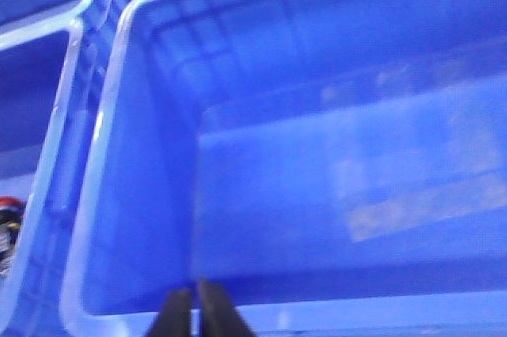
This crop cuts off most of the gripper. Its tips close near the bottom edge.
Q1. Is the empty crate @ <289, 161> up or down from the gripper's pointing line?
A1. Go down.

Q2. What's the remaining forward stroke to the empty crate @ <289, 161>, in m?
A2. About 0.361 m.

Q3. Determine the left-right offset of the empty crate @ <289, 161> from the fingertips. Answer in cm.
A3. Best guess: 10.1 cm to the right.

